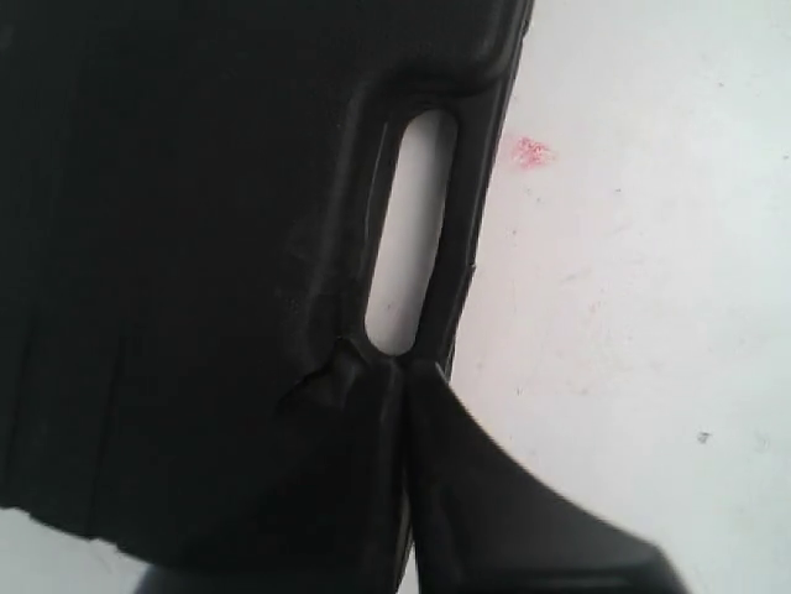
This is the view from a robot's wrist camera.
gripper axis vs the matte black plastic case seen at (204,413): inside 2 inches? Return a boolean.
false
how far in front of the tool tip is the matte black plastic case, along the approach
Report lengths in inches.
3.5 inches
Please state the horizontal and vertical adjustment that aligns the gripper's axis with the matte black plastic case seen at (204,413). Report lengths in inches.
left: 2.7 inches; down: 2.0 inches
